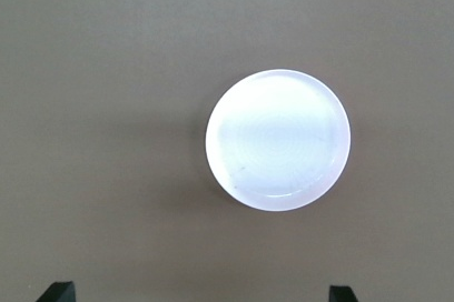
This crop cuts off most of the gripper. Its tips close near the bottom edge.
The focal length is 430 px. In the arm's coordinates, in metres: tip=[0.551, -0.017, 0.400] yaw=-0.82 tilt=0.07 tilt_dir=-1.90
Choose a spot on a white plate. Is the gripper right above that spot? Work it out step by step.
White plate: pixel (279, 127)
Going straight down, the gripper lands at: (213, 133)
Offset right in the image ≈ 0.086 m
Offset up in the image ≈ 0.006 m
Image right, in the arm's axes = (cos(yaw), sin(yaw)) = (cos(-0.82), sin(-0.82)) = (0.682, -0.731)
Image up, in the arm's axes = (-sin(yaw), cos(yaw)) = (0.731, 0.682)
Move = offset right * image right + offset up * image up = 0.086 * (0.682, -0.731) + 0.006 * (0.731, 0.682) = (0.063, -0.059) m
Goal = tip + move = (0.551, -0.017) + (0.063, -0.059) = (0.614, -0.076) m
Length of the move = sqrt(0.063^2 + (-0.059)^2) = 0.086 m
Lined up (within 0.02 m)? 0.086 >= 0.02, so no
